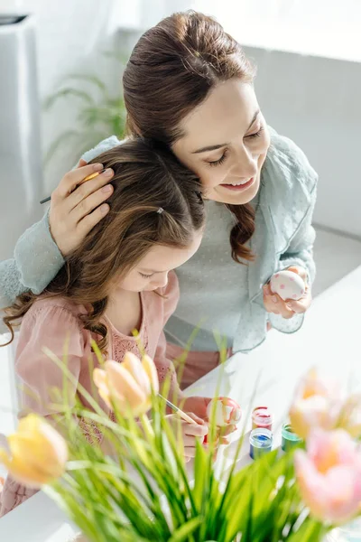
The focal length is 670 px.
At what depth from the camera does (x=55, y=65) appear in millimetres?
2557

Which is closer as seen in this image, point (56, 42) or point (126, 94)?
point (126, 94)

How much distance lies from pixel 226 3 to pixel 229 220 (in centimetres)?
123

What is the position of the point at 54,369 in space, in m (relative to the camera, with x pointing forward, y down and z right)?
(1.06, 0.15, -0.20)

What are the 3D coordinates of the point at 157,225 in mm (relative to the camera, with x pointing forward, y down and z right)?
(989, -67, -34)

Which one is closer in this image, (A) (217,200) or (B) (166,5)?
(A) (217,200)

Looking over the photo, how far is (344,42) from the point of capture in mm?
2020

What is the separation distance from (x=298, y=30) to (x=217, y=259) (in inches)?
41.0

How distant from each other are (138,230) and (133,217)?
2 cm

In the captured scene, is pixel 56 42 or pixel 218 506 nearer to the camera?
pixel 218 506

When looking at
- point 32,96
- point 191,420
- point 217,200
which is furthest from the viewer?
point 32,96

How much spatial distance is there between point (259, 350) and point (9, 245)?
1553mm

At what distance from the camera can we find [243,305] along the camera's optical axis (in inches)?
57.0

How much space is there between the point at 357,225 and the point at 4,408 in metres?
1.65

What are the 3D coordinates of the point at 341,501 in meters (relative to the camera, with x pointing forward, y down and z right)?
(0.41, 0.14, 0.10)

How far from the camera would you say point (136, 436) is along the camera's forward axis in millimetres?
536

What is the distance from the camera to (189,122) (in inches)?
40.5

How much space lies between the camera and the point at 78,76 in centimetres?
262

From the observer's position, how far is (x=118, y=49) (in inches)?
108

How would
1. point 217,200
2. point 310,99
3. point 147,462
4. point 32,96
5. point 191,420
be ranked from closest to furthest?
point 147,462 < point 191,420 < point 217,200 < point 310,99 < point 32,96

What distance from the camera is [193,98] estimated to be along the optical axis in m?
1.02

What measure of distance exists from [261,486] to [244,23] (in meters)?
2.01

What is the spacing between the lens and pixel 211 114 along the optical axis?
1019mm
